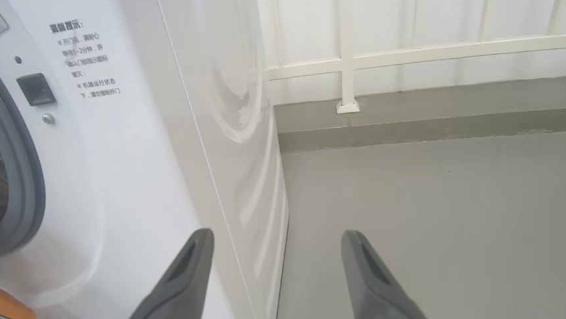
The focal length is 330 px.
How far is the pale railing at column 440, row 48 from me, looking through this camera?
The depth is 34.1 inches.
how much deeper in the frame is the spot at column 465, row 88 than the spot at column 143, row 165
Depth difference is 29.8 inches.
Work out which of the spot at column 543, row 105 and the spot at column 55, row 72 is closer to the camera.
That's the spot at column 55, row 72.
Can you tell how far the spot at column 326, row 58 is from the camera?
I'd say 35.7 inches.
